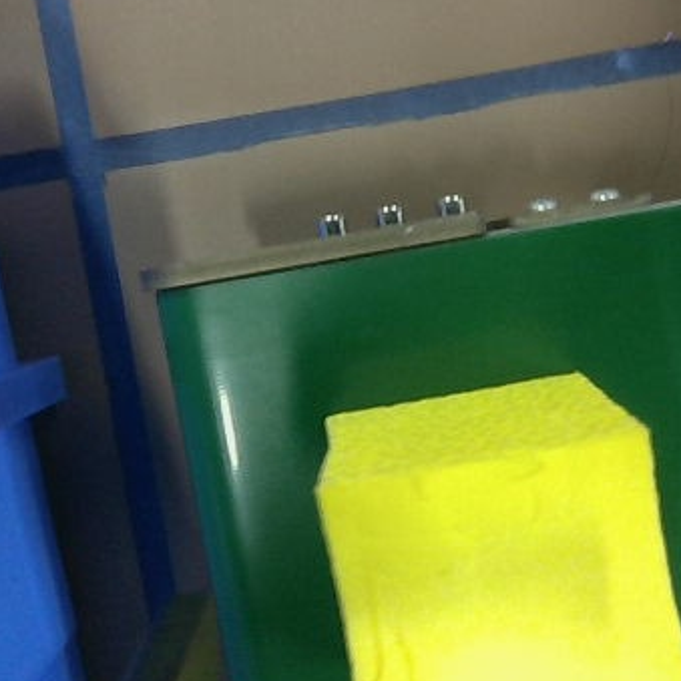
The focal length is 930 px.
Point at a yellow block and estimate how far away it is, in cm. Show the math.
Position in the image: (491, 515)
Edges: (347, 625), (665, 565)
Size in pixels = sqrt((665 - 347)^2 + (625 - 565)^2) = 324 px
Real size: about 6.1 cm
Distance from the camera = focal length * real size / size in pixels = 930 * 6.1 / 324 = 17.5 cm
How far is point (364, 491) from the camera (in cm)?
17.5
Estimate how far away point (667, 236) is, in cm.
20.9
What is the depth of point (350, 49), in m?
0.275
